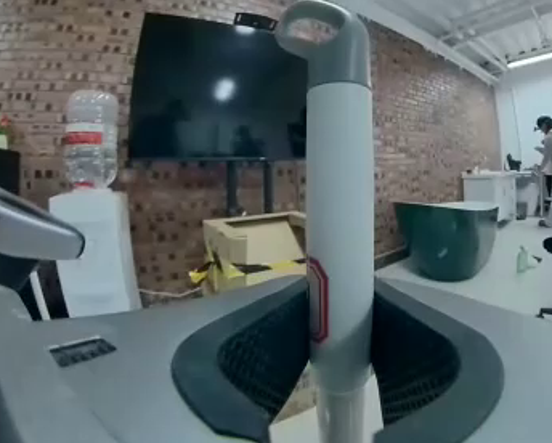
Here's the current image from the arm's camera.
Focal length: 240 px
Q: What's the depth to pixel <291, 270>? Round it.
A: roughly 86 cm
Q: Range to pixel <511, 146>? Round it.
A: roughly 312 cm
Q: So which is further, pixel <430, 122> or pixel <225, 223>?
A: pixel <430, 122>
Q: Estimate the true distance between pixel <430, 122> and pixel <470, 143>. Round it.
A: roughly 120 cm
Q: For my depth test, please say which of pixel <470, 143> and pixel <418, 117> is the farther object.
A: pixel <470, 143>
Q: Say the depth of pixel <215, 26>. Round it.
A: roughly 105 cm
